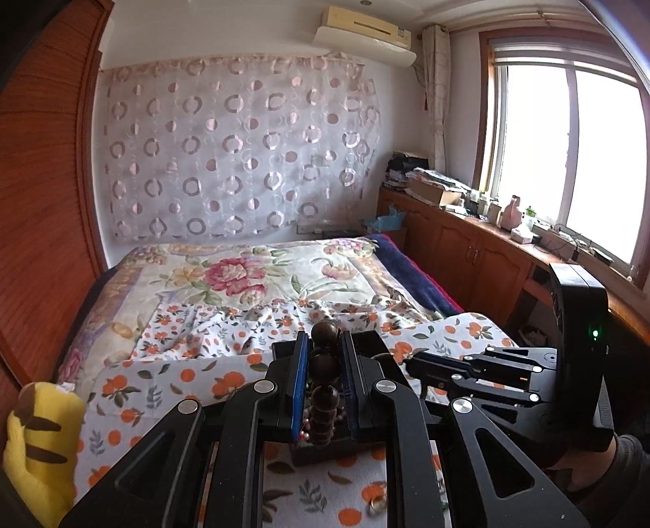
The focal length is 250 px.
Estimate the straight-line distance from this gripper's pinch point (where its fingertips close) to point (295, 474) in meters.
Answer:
0.166

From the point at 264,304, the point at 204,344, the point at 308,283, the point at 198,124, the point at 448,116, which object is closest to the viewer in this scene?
the point at 204,344

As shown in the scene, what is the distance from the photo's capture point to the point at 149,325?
0.657 metres

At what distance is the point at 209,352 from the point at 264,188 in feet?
5.113

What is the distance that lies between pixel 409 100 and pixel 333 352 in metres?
2.508

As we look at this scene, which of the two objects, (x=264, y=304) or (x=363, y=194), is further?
(x=363, y=194)

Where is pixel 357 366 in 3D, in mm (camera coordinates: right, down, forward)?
(13, 34, 90)

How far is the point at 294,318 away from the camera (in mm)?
801

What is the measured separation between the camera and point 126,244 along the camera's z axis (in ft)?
5.172

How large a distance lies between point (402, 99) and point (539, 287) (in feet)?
6.315

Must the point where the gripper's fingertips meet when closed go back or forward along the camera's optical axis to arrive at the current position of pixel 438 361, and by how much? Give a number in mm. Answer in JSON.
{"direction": "forward", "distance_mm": 50}

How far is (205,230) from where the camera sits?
71.66 inches

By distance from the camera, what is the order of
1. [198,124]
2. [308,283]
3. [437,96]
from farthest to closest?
1. [437,96]
2. [198,124]
3. [308,283]

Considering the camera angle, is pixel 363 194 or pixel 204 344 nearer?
pixel 204 344

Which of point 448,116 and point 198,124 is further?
point 448,116

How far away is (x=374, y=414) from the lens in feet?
0.223

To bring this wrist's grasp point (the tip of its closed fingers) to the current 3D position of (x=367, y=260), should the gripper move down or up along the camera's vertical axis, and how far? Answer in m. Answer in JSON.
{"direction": "up", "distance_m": 0.116}

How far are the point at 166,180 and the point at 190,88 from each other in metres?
0.740

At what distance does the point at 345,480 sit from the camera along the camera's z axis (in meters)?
0.181

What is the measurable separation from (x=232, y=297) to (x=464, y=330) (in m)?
0.771

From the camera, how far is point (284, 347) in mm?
266

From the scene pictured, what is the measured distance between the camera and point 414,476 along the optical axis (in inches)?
1.60

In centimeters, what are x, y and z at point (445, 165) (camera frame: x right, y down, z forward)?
(104.0, -95.0, 182.5)

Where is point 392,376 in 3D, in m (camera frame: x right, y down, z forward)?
(0.073, 0.107, 0.247)

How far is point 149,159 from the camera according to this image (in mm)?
1379

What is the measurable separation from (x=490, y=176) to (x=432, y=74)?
1008mm

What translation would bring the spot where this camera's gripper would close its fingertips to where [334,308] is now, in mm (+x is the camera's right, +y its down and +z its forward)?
(35, 78, 735)
